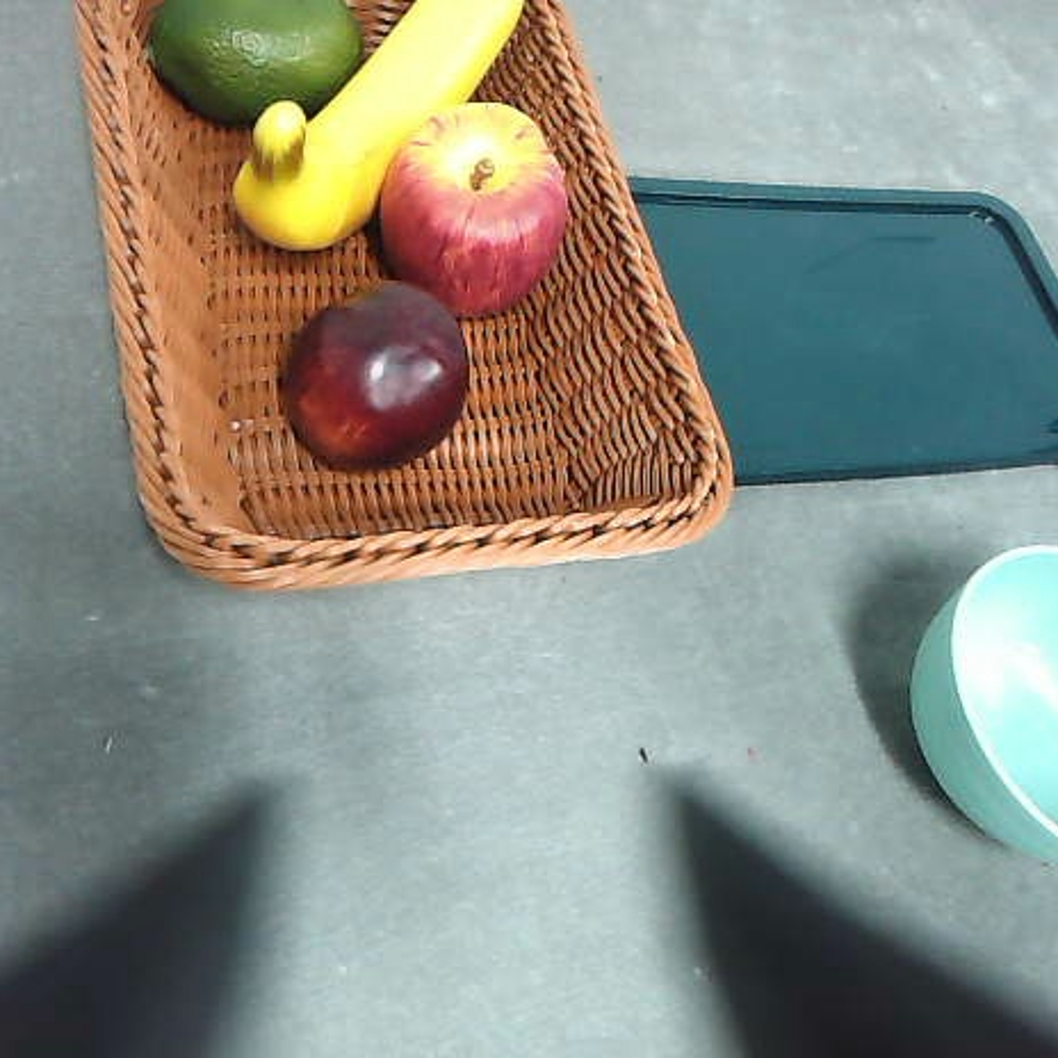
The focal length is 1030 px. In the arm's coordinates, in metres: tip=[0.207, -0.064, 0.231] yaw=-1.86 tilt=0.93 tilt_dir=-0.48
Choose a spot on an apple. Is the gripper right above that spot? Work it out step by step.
Apple: at (475, 206)
Where the gripper would land: (298, 1023)
Offset right in the image ~ 0.031 m
Offset up in the image ~ 0.250 m
Image right, in the arm's axes = (cos(yaw), sin(yaw)) = (cos(-1.86), sin(-1.86)) = (-0.285, -0.958)
Image up, in the arm's axes = (-sin(yaw), cos(yaw)) = (0.958, -0.285)
Move = offset right * image right + offset up * image up = 0.031 * (-0.285, -0.958) + 0.250 * (0.958, -0.285) = (0.231, -0.101) m
Target = tip + move = (0.207, -0.064) + (0.231, -0.101) = (0.438, -0.165) m
Distance to move = sqrt(0.231**2 + (-0.101)**2) = 0.252 m
Lined up (within 0.02 m)? 0.252 >= 0.02, so no
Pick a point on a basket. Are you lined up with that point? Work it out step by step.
Basket: at (181, 436)
Where the gripper would land: (298, 1023)
Offset right in the image ~ -0.055 m
Offset up in the image ~ 0.151 m
Image right, in the arm's axes = (cos(yaw), sin(yaw)) = (cos(-1.86), sin(-1.86)) = (-0.285, -0.958)
Image up, in the arm's axes = (-sin(yaw), cos(yaw)) = (0.958, -0.285)
Move = offset right * image right + offset up * image up = -0.055 * (-0.285, -0.958) + 0.151 * (0.958, -0.285) = (0.160, 0.010) m
Target = tip + move = (0.207, -0.064) + (0.160, 0.010) = (0.367, -0.054) m
Distance to move = sqrt(0.160**2 + 0.010**2) = 0.160 m
Lined up (within 0.02 m)? 0.160 >= 0.02, so no
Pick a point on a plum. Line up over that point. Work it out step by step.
Plum: at (375, 375)
Where the gripper would land: (298, 1023)
Offset right in the image ~ 0.000 m
Offset up in the image ~ 0.178 m
Image right, in the arm's axes = (cos(yaw), sin(yaw)) = (cos(-1.86), sin(-1.86)) = (-0.285, -0.958)
Image up, in the arm's axes = (-sin(yaw), cos(yaw)) = (0.958, -0.285)
Move = offset right * image right + offset up * image up = 0.000 * (-0.285, -0.958) + 0.178 * (0.958, -0.285) = (0.171, -0.051) m
Target = tip + move = (0.207, -0.064) + (0.171, -0.051) = (0.378, -0.115) m
Distance to move = sqrt(0.171**2 + (-0.051)**2) = 0.178 m
Lined up to begin with (within 0.02 m)? 0.178 >= 0.02, so no
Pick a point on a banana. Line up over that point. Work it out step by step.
Banana: at (370, 115)
Where the gripper would land: (298, 1023)
Offset right in the image ~ -0.007 m (as if seen from straight overhead; perspective puts the point's pixel right of the landing spot)
Offset up in the image ~ 0.301 m
Image right, in the arm's axes = (cos(yaw), sin(yaw)) = (cos(-1.86), sin(-1.86)) = (-0.285, -0.958)
Image up, in the arm's axes = (-sin(yaw), cos(yaw)) = (0.958, -0.285)
Move = offset right * image right + offset up * image up = -0.007 * (-0.285, -0.958) + 0.301 * (0.958, -0.285) = (0.290, -0.079) m
Target = tip + move = (0.207, -0.064) + (0.290, -0.079) = (0.497, -0.143) m
Distance to move = sqrt(0.290**2 + (-0.079)**2) = 0.301 m
Lined up to begin with (within 0.02 m)? 0.301 >= 0.02, so no
